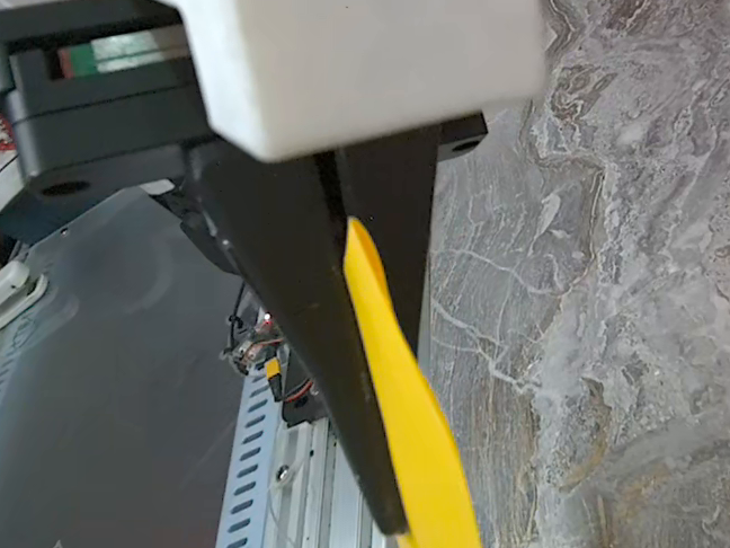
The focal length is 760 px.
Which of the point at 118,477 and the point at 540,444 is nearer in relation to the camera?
the point at 540,444

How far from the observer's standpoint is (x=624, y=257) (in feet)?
1.319

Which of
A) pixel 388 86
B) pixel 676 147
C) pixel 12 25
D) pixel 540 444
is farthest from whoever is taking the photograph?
pixel 676 147

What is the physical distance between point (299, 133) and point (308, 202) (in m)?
0.061

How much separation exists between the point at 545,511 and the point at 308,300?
0.266m

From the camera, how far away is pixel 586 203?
0.442m

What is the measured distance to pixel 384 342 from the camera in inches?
4.84

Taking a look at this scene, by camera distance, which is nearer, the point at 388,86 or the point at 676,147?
the point at 388,86

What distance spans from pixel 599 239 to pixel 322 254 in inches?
12.66

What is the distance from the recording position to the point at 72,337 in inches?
31.50

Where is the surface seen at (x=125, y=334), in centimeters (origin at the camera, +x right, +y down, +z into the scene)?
(-20.4, 4.6, 73.1)

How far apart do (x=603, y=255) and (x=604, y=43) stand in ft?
0.579

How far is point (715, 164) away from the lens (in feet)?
1.279

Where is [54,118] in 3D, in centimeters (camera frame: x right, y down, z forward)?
(-4.5, -2.2, 12.4)

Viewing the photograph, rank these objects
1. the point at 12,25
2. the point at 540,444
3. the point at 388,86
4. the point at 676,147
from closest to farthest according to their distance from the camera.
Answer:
the point at 388,86, the point at 12,25, the point at 540,444, the point at 676,147

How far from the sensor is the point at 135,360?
0.696 m

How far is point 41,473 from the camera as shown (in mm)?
700

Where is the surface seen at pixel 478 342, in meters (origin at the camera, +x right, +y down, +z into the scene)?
(0.069, 0.036, 0.444)

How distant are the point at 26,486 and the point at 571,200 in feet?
1.678

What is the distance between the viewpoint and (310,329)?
0.135 meters

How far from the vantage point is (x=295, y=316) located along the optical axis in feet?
0.440

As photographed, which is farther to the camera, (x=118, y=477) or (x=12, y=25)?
(x=118, y=477)
